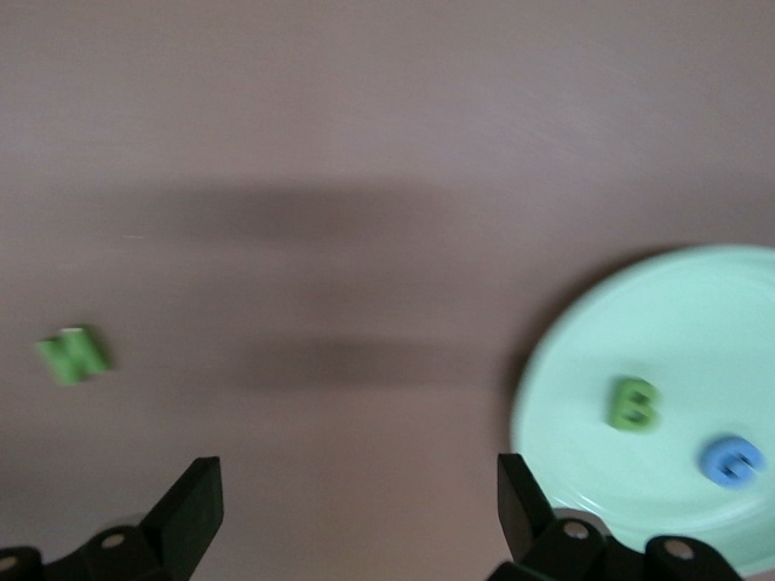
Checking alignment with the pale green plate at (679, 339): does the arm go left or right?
right
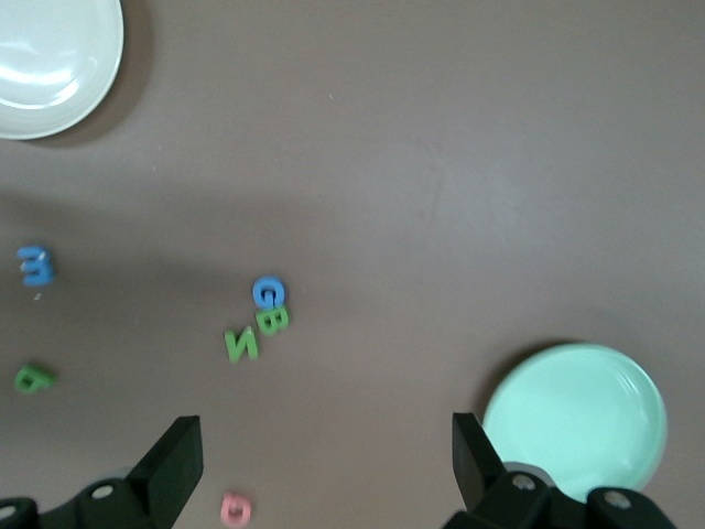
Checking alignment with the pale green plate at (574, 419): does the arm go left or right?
right
